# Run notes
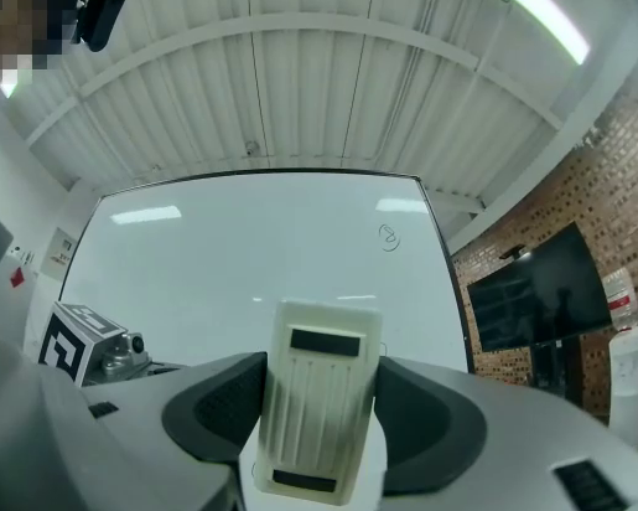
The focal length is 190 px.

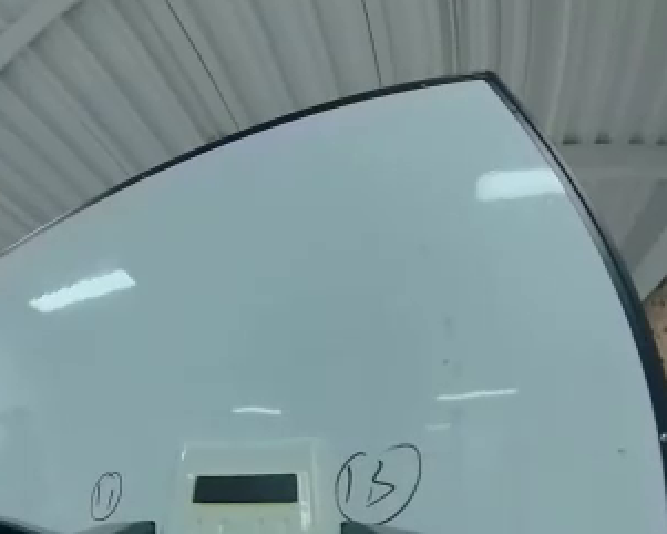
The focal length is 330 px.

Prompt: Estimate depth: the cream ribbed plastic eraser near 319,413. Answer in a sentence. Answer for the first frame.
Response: The cream ribbed plastic eraser near 319,413 is at a depth of 2.9 inches.

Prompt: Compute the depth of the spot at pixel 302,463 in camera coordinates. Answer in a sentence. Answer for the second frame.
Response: The distance between the lens and the spot at pixel 302,463 is 3.3 inches.

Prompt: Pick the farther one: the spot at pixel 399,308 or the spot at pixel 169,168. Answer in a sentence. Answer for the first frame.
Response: Between the spot at pixel 399,308 and the spot at pixel 169,168, the object deeper in the scene is the spot at pixel 169,168.

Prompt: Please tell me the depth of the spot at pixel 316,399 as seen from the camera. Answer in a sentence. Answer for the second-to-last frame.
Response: Judging by eye, the spot at pixel 316,399 is 3.0 inches from the camera.

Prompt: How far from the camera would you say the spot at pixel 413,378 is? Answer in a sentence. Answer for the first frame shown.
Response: Seen from the camera, the spot at pixel 413,378 lies at a depth of 2.4 inches.

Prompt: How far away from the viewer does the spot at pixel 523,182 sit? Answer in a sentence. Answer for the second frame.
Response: The spot at pixel 523,182 has a depth from the camera of 13.4 inches.

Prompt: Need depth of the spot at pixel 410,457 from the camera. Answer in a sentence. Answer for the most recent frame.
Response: The distance between the lens and the spot at pixel 410,457 is 8.4 inches.

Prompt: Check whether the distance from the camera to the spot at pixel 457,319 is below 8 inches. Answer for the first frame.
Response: No.

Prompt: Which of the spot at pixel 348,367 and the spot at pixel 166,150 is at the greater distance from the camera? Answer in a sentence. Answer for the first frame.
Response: Measured from the camera, the farther of the spot at pixel 348,367 and the spot at pixel 166,150 is the spot at pixel 166,150.

